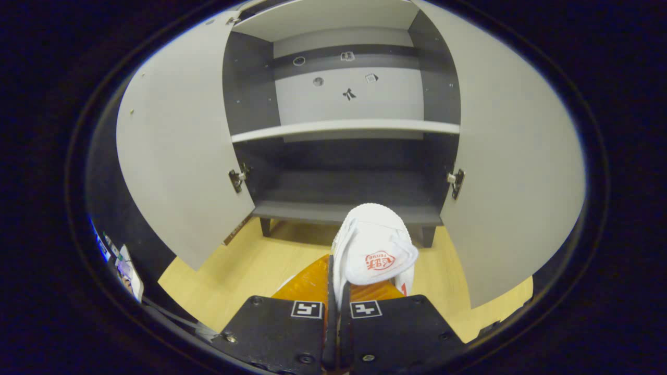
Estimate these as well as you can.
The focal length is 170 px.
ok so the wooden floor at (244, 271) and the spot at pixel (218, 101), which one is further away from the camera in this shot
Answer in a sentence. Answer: Of the two, the wooden floor at (244, 271) and the spot at pixel (218, 101), the farther is the wooden floor at (244, 271).
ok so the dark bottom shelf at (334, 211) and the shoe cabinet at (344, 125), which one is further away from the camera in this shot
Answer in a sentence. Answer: Of the two, the dark bottom shelf at (334, 211) and the shoe cabinet at (344, 125), the farther is the dark bottom shelf.
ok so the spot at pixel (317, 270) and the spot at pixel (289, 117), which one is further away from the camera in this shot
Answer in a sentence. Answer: Of the two, the spot at pixel (317, 270) and the spot at pixel (289, 117), the farther is the spot at pixel (289, 117).
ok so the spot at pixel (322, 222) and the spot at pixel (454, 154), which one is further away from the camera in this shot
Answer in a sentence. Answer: Of the two, the spot at pixel (322, 222) and the spot at pixel (454, 154), the farther is the spot at pixel (322, 222).
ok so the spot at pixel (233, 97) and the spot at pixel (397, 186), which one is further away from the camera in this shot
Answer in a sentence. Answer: Of the two, the spot at pixel (233, 97) and the spot at pixel (397, 186), the farther is the spot at pixel (397, 186).
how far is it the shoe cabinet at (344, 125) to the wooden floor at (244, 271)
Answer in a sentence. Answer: From the shoe cabinet at (344, 125) to the wooden floor at (244, 271) it is 44.2 centimetres.
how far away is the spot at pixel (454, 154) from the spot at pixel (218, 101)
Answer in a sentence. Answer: The actual distance between the spot at pixel (218, 101) and the spot at pixel (454, 154) is close to 48.3 centimetres.
